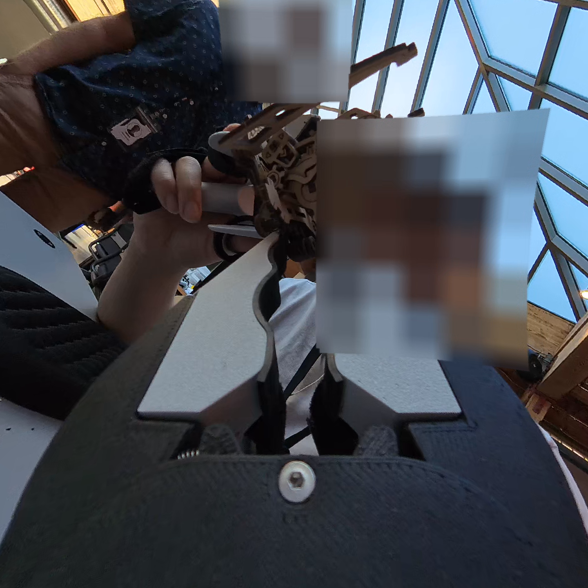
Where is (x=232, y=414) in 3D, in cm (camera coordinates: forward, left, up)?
(7.2, 1.3, -2.5)

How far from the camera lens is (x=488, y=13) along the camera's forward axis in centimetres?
346.3

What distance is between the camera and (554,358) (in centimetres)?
390.8

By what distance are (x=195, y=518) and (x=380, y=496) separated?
0.028 meters

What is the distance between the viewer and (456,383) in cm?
7.0

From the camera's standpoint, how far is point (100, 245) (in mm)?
3175

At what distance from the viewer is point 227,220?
0.268 m

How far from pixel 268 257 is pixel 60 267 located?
1.374 feet

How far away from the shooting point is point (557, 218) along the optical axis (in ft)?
13.088

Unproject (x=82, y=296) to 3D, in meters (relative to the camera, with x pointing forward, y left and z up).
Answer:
(0.400, 0.257, 0.001)

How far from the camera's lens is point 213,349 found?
0.080 m

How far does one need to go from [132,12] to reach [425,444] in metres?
0.914

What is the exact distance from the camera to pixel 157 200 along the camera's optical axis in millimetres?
239

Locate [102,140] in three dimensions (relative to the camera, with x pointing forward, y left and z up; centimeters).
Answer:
(63.9, 39.5, 32.1)

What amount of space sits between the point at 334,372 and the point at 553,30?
4640 mm

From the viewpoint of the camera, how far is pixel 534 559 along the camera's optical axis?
0.148 feet
